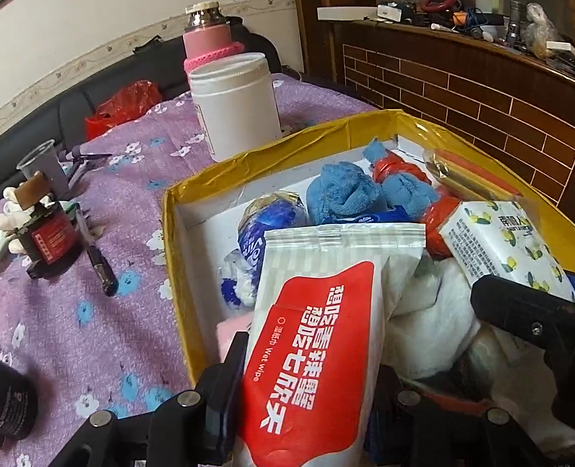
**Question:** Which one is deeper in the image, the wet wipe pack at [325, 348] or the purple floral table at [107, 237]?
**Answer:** Looks like the purple floral table.

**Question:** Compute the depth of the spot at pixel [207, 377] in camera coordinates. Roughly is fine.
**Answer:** 9 cm or so.

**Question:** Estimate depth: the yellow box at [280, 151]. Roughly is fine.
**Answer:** About 25 cm.

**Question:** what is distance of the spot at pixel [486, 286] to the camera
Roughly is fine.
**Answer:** The camera is 10 cm from the spot at pixel [486, 286].

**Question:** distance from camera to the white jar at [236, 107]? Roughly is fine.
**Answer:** Close to 28 cm.

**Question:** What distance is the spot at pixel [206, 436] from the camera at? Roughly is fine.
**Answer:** 6 cm.

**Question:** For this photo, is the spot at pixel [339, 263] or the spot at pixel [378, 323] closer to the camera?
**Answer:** Looks like the spot at pixel [378, 323].

